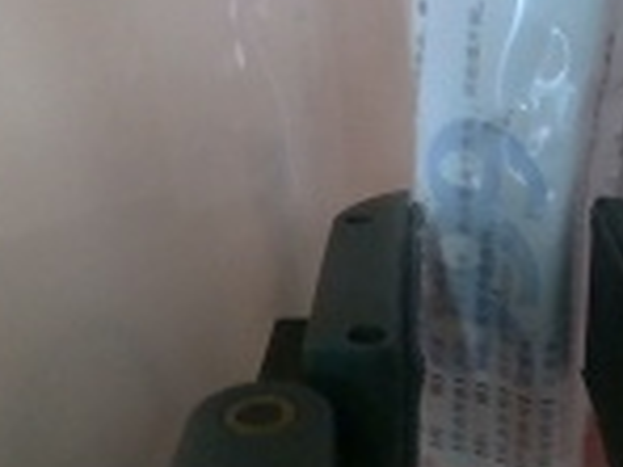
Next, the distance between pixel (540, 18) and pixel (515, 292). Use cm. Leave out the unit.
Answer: 2.8
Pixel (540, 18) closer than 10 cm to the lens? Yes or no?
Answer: yes
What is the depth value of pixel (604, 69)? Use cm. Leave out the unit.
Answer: 8.8
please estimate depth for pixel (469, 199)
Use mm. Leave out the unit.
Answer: 93
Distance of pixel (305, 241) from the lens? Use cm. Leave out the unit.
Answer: 14.3
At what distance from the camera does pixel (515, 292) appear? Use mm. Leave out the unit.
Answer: 93
